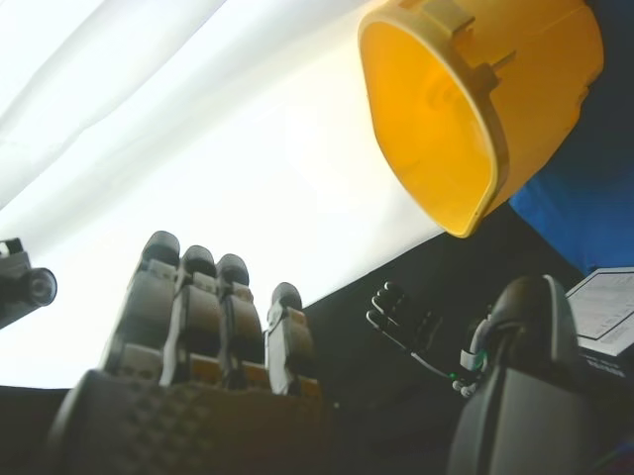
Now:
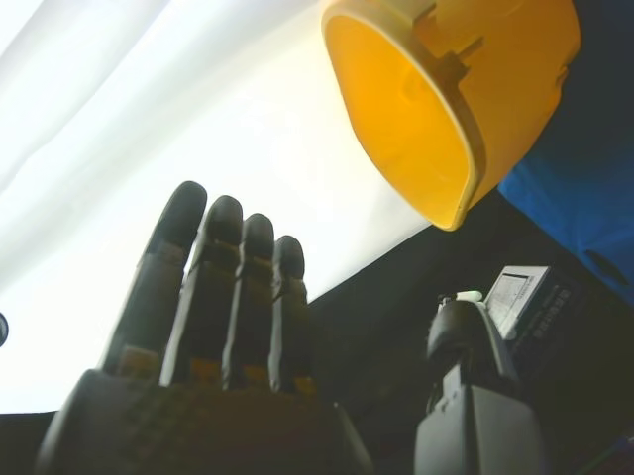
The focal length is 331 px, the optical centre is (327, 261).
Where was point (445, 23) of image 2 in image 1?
[481, 36]
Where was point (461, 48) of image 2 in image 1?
[495, 61]
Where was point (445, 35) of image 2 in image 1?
[480, 46]
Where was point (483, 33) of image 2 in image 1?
[516, 48]
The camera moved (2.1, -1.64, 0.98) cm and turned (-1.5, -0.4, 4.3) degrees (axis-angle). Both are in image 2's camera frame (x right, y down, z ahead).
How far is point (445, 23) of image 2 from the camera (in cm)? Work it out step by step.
In image 1: (481, 36)
Lens distortion: too large to triangulate
Depth ~ 22.8 cm
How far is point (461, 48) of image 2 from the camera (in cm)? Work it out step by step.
In image 1: (495, 61)
Lens distortion: small
With the camera's turn undone = (495, 61) rotated by (1.5, 0.4, -4.3) degrees = (485, 36)
Disparity in x = 485 - 461 = 24 px
Pixels from centre = 485 - 327 = 158 px
Depth = (focal length * move right - pixels from centre * move ahead) / disparity = (331 * 2.1 - 158 * 0.98) / 24 = (695.1 - 154.84) / 24 = 540.26 / 24 = 22.5 cm
